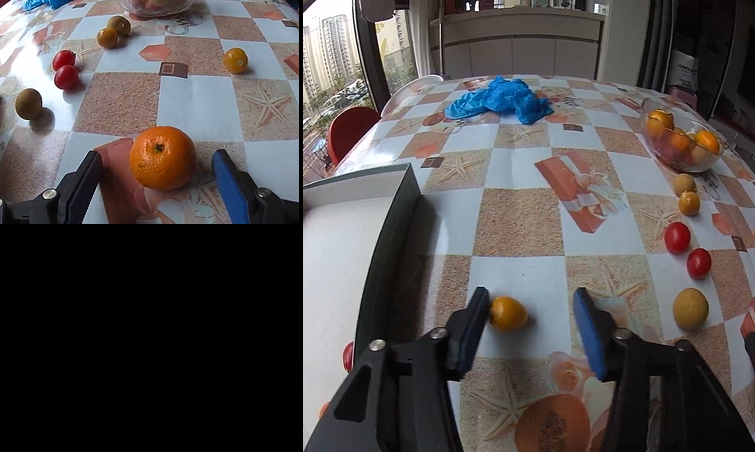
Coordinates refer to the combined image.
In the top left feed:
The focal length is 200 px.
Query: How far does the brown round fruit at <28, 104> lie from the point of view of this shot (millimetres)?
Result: approx. 137 millimetres
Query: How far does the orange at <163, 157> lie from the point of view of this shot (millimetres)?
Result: approx. 97 millimetres
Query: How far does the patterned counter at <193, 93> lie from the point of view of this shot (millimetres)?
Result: approx. 161 millimetres
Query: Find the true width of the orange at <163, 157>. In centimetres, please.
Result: approx. 4 centimetres
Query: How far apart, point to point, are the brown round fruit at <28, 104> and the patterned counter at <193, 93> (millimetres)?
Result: approx. 136 millimetres
